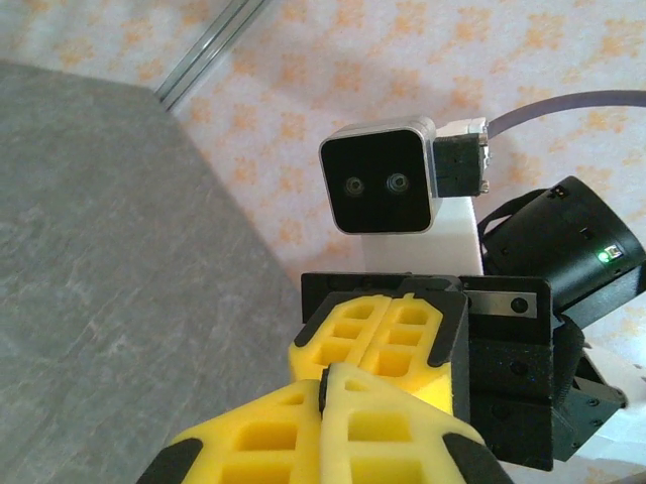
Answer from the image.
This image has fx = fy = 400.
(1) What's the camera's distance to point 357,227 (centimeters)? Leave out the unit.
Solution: 17
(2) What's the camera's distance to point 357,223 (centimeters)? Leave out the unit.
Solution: 17
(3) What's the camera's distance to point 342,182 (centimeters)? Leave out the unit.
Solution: 16
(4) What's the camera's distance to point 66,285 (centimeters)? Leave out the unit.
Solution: 37
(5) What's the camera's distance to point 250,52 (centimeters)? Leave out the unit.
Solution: 69
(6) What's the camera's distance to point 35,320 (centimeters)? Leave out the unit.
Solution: 34
